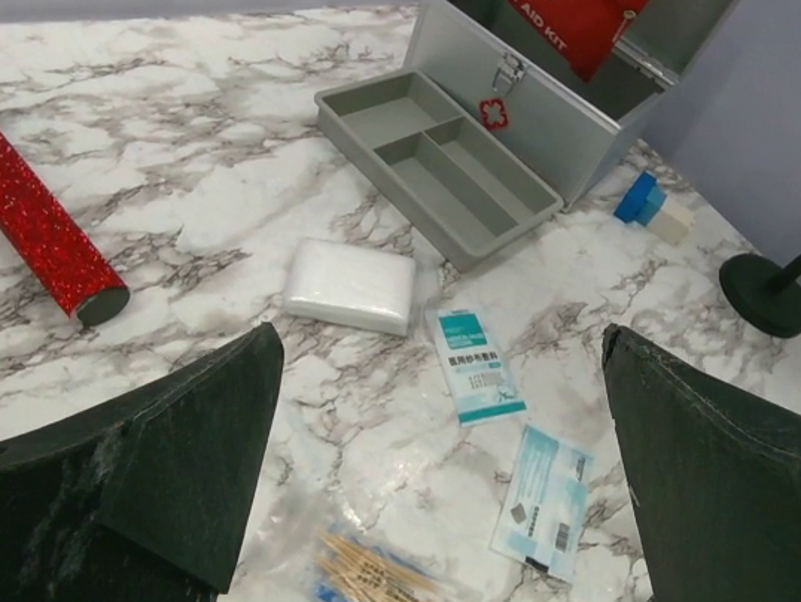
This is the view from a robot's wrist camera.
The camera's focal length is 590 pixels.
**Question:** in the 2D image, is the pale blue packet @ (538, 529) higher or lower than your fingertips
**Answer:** lower

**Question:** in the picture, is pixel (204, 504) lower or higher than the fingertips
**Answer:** lower

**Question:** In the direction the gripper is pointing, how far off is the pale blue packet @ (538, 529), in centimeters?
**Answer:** 3.9

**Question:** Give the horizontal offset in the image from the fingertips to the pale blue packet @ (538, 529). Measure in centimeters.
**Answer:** right by 6.0

